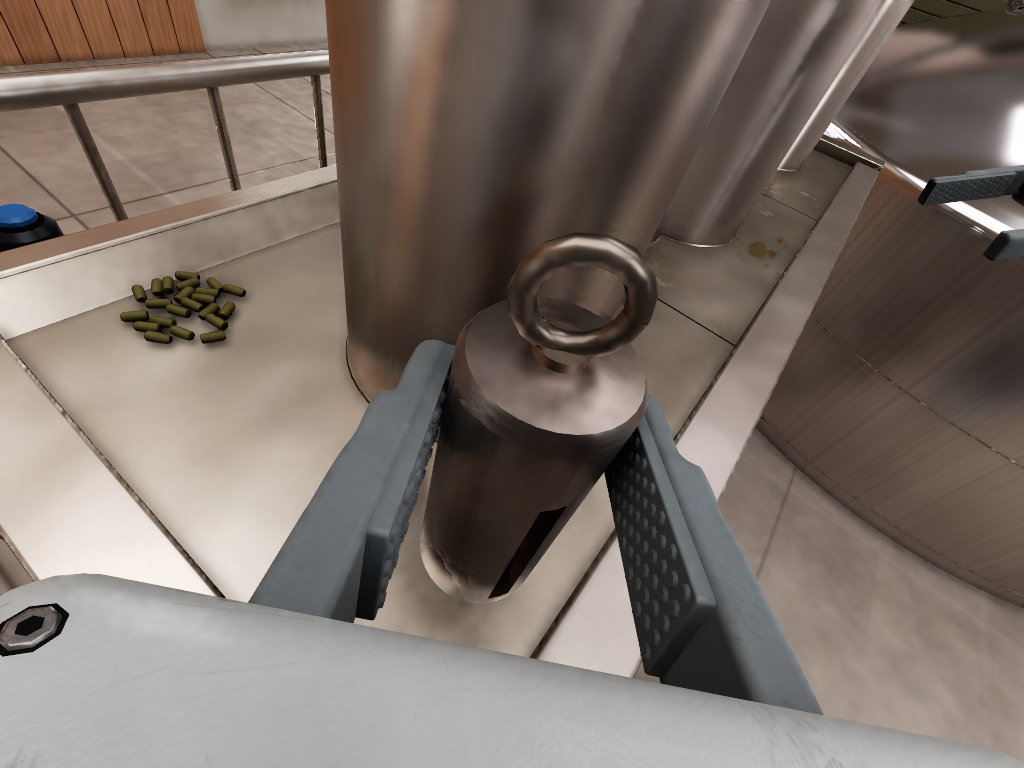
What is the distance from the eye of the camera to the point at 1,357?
22.4 cm

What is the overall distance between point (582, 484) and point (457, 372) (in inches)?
1.61

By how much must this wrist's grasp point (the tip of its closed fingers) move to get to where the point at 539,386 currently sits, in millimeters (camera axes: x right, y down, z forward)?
(0, 1, -46)

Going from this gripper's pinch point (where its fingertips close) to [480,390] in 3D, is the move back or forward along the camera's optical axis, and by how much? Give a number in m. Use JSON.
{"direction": "back", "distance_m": 0.048}

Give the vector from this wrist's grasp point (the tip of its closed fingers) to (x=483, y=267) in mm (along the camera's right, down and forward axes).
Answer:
(-17, -44, 31)

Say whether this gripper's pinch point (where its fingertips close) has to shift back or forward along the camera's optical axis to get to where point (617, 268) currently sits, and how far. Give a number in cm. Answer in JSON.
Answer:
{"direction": "back", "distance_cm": 5.9}

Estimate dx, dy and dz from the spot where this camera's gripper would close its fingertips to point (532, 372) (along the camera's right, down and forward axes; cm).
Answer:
(-0.2, -0.2, -4.4)

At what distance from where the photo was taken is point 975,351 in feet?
3.621

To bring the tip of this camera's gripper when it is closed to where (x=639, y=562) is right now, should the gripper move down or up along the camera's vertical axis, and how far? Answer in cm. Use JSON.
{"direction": "down", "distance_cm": 3.8}

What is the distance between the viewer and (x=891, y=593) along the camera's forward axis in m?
1.319

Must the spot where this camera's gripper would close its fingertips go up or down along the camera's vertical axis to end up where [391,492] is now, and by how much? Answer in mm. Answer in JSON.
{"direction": "down", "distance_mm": 19}

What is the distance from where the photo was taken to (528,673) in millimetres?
44

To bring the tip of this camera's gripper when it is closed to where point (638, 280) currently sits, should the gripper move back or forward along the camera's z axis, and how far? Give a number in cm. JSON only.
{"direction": "back", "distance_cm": 5.8}

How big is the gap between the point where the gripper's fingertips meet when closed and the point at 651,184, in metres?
0.088

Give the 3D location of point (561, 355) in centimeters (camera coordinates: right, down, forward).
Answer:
(1.1, -0.6, 10.3)

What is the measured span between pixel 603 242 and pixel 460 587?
133 millimetres

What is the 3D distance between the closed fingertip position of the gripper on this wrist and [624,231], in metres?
0.078

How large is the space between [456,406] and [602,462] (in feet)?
0.119

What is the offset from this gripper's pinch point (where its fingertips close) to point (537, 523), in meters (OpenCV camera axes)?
(0.002, 0.045, 0.003)

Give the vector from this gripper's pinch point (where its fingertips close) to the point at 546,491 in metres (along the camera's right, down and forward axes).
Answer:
(0.002, 0.026, -0.036)
